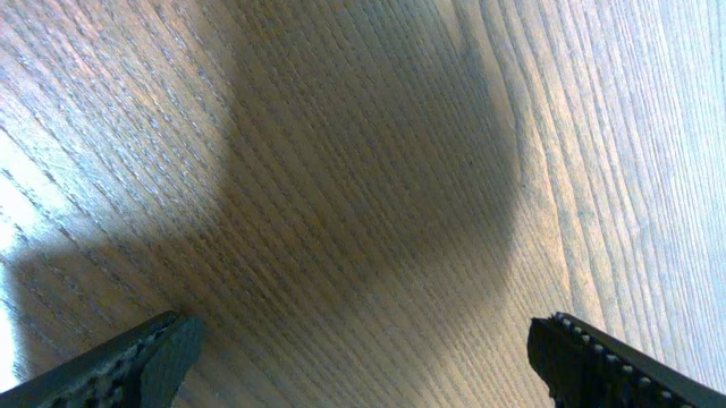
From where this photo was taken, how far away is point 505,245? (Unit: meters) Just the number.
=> 0.161
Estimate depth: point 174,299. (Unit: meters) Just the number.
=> 0.098
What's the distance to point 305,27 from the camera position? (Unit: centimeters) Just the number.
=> 10.8
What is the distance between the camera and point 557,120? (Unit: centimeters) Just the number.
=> 16.9
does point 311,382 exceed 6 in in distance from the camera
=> no
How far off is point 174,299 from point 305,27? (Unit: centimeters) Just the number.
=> 8.5
